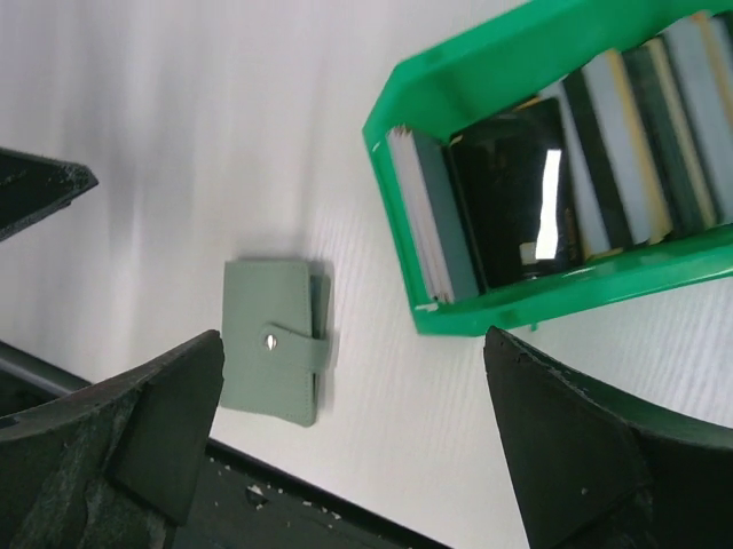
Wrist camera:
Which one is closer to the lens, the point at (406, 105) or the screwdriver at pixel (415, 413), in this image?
Can't see any screwdriver.

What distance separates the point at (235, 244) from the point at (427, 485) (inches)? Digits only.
8

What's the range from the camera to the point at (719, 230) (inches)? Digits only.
7

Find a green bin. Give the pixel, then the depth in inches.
(550, 292), 7 inches

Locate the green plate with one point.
No green plate visible.

